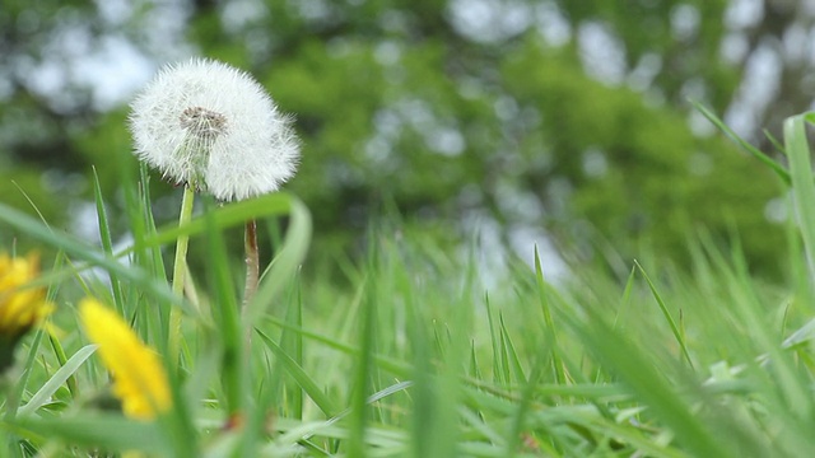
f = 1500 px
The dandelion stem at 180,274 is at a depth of 52.8 centimetres.
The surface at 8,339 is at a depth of 42.6 centimetres.
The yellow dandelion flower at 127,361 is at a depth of 37.2 centimetres.
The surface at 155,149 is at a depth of 58.9 centimetres.
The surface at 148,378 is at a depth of 37.7 centimetres.
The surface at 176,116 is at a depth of 58.0 centimetres.
